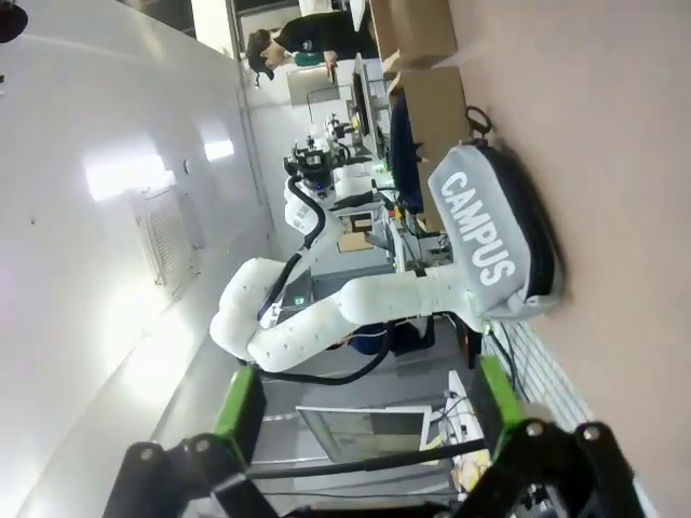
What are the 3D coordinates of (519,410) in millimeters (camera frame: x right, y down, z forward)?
(51, 42, 100)

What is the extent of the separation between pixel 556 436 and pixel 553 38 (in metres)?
0.30

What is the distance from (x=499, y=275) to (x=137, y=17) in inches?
148.59

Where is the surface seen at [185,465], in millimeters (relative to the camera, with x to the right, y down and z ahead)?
(-44, 54, 89)

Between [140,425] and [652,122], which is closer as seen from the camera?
[652,122]

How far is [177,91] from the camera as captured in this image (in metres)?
3.43

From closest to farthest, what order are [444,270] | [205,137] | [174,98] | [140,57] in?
1. [444,270]
2. [140,57]
3. [174,98]
4. [205,137]

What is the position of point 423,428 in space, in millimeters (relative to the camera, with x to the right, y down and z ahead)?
(218, 458, 1009)

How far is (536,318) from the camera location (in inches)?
15.82

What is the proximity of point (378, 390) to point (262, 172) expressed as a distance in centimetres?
392.7

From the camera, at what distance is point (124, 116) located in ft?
8.17

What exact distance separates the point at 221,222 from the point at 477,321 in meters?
3.87

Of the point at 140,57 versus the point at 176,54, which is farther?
the point at 176,54

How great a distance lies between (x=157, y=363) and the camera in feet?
8.30

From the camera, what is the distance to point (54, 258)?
1695 mm

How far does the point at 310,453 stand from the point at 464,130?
3.92m

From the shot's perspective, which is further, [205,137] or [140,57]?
[205,137]

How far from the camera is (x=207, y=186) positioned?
13.211 ft

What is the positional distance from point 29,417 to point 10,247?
0.83m

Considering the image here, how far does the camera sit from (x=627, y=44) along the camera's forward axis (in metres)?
0.16

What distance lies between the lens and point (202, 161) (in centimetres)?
394.9

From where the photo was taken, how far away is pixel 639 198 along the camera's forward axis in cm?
19.7

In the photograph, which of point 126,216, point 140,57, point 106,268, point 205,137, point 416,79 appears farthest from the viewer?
point 205,137
